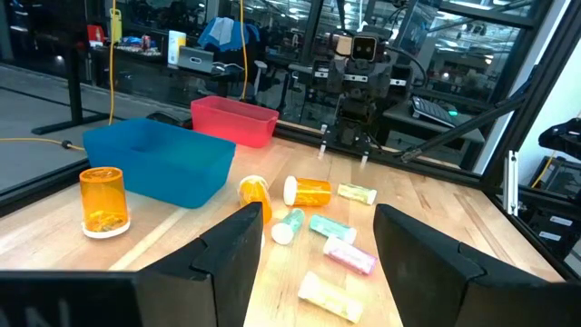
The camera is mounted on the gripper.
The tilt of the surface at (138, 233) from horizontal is 0 deg.
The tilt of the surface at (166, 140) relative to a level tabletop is 81 deg.
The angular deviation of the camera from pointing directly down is 69 deg.
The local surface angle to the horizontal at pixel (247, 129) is 81 deg.
